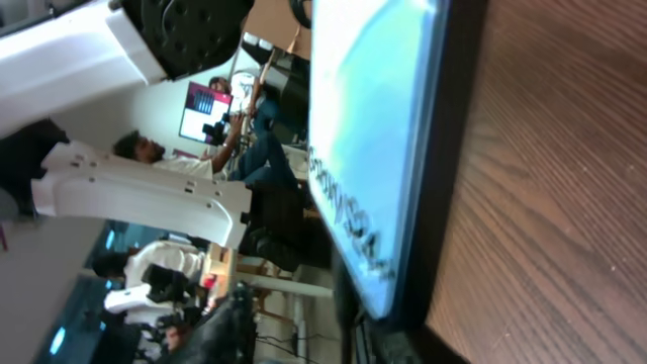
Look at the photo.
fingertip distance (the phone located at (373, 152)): 5 cm
